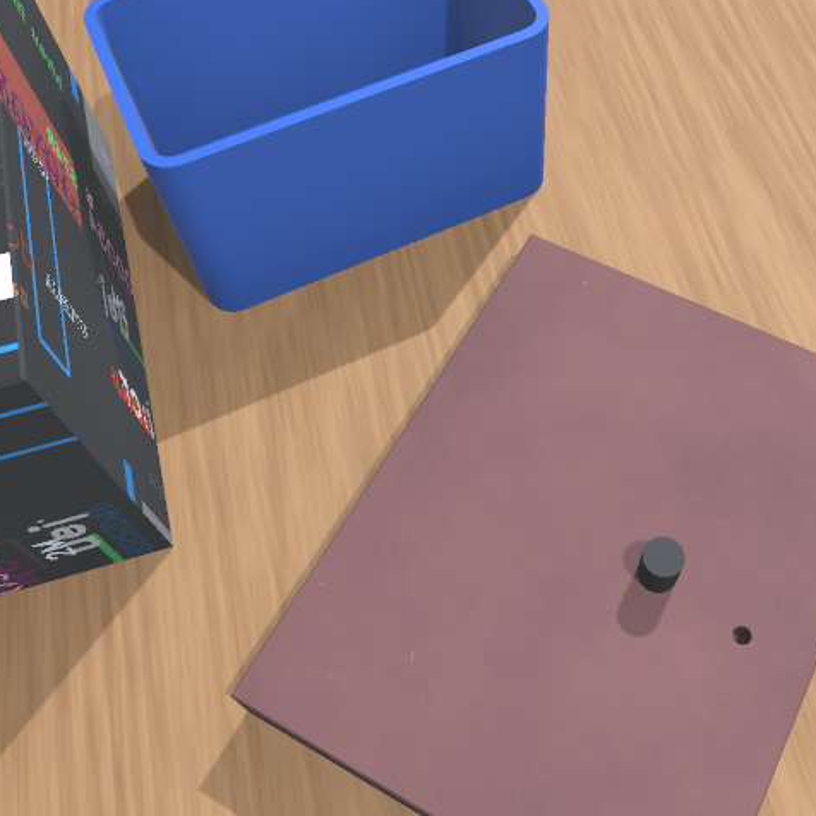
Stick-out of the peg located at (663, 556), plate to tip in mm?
12 mm.
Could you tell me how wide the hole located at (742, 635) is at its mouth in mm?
5 mm.
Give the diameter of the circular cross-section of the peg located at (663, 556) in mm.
10 mm.
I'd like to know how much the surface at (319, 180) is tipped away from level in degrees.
90°.
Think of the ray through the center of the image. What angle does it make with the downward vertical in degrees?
28°.
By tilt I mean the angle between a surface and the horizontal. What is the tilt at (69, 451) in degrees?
90°.
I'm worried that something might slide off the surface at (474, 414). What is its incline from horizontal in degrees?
0°.
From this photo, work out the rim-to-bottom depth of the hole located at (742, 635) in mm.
7 mm.
